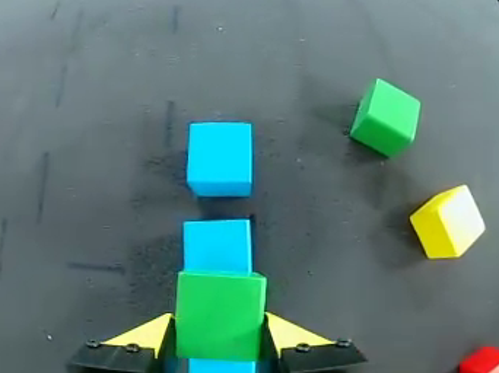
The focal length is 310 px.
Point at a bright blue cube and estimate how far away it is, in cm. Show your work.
Pixel: (221, 162)
Endpoints: (188, 159), (253, 159)
Span in pixels = 253 − 188 = 65 px
Real span ≈ 3.0 cm
Distance from the camera = focal length × real span / span in pixels = 310 × 3.0 / 65 = 14.3 cm
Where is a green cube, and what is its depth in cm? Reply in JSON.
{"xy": [221, 305], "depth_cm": 9.7}
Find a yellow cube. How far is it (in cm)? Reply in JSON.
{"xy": [447, 223], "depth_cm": 12.7}
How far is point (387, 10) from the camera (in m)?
0.193
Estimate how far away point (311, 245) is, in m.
0.160
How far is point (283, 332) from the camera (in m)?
0.090
